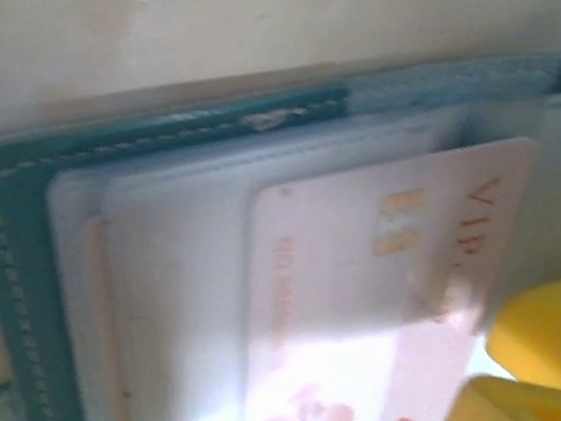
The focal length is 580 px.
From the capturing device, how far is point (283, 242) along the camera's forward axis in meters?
0.094

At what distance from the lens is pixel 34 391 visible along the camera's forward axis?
85 mm

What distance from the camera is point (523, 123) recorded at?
113 mm

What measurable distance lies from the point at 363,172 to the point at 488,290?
0.047 meters

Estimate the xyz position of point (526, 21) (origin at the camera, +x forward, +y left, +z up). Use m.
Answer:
(0.110, -0.043, 0.033)

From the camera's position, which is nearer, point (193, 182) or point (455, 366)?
point (193, 182)

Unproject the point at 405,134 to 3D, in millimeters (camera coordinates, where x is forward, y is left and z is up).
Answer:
(99, -20, 12)

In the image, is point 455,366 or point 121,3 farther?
point 455,366

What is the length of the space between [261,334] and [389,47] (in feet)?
0.170

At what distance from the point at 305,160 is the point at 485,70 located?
0.038 meters

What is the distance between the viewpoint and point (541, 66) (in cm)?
11.2

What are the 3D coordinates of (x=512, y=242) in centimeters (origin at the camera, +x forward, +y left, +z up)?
(12.3, -4.6, -0.7)

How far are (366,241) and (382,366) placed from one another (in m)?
0.032

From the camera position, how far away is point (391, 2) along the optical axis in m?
0.093

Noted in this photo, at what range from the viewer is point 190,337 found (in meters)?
0.093

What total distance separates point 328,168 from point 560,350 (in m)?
0.062

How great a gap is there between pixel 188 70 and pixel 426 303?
0.220 ft

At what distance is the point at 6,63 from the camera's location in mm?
67

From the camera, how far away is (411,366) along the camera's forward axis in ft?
0.407

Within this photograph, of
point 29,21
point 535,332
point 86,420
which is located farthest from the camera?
point 535,332

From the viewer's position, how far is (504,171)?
0.112 m

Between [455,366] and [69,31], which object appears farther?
[455,366]

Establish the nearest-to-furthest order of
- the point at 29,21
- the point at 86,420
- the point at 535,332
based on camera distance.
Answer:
1. the point at 29,21
2. the point at 86,420
3. the point at 535,332
